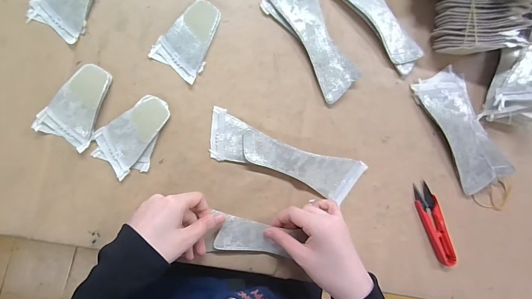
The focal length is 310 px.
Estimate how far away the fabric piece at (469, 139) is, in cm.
43.0
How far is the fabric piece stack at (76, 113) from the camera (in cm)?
36.2
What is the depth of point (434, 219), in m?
0.42
